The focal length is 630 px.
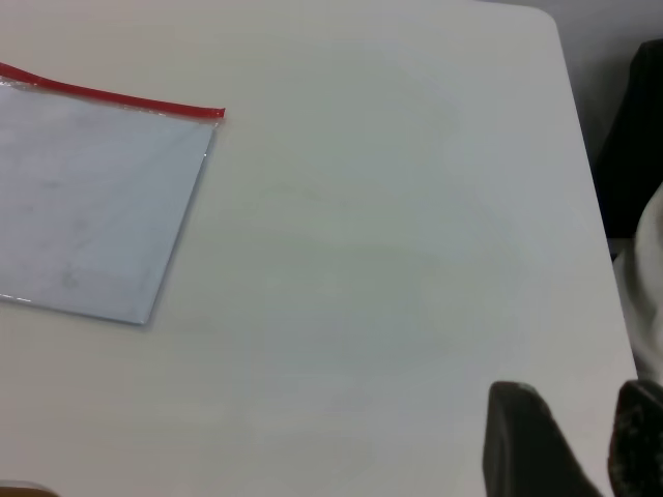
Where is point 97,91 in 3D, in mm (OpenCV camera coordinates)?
(-222, -158, 618)

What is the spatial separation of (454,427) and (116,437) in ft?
0.810

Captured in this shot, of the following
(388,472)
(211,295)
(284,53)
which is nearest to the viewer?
(388,472)

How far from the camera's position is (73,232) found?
534mm

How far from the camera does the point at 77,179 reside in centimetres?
56.3

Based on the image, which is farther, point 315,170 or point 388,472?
point 315,170

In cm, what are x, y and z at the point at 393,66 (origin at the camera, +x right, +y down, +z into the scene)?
(7.2, -20.0, 67.5)

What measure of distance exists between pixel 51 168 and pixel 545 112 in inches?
19.18

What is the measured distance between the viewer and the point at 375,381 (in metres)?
0.490

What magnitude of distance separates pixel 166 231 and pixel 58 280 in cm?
9.3

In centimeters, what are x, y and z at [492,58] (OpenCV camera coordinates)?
(18.3, -21.5, 69.6)

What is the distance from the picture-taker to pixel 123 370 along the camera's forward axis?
478 millimetres

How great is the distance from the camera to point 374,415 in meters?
0.476

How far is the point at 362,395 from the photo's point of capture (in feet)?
1.588

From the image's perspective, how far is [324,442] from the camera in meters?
0.462

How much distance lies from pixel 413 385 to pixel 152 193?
28.1 cm

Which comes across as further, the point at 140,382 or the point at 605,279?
the point at 605,279

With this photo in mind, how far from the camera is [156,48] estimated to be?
65.7 cm

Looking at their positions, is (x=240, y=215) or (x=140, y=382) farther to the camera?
(x=240, y=215)

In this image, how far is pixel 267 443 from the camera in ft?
1.504

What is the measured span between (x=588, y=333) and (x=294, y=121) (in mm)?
332

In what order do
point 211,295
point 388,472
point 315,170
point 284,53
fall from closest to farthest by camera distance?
point 388,472, point 211,295, point 315,170, point 284,53

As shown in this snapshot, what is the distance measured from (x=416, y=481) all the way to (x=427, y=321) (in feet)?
0.422
